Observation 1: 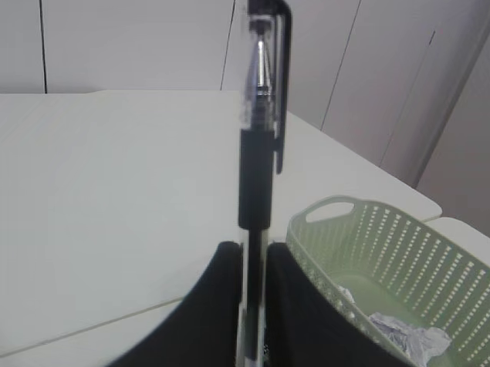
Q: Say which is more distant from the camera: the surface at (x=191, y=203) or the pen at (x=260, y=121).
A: surface at (x=191, y=203)
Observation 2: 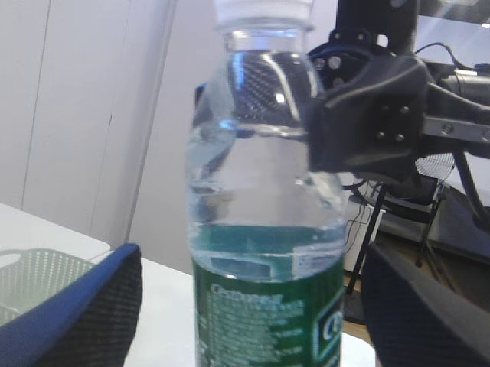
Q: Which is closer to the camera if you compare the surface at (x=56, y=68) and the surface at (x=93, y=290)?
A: surface at (x=93, y=290)
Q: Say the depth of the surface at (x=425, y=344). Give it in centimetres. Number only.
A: 8.2
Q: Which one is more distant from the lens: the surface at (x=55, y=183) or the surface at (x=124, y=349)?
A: surface at (x=55, y=183)
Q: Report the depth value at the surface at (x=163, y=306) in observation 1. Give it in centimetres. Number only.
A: 35.8
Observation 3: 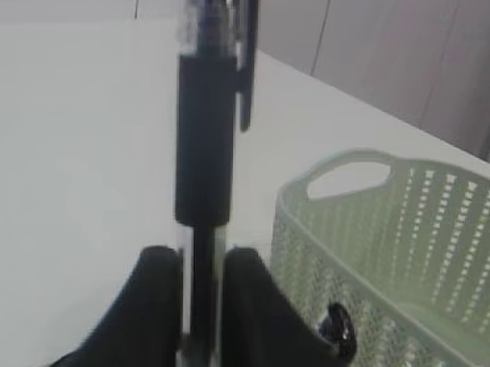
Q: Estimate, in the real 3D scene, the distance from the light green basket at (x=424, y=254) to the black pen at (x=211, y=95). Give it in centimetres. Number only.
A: 33.1
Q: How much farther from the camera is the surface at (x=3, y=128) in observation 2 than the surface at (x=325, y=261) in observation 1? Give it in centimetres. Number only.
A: 79.4
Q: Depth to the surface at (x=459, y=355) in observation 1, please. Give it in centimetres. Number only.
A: 35.9
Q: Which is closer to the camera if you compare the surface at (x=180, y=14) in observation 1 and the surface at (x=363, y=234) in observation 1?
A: surface at (x=363, y=234) in observation 1
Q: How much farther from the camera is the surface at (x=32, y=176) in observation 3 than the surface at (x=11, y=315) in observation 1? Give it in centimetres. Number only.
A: 15.9
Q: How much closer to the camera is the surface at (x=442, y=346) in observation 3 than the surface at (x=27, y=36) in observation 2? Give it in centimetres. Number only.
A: 96.0
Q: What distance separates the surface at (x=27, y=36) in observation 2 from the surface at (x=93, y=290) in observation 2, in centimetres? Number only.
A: 136.9
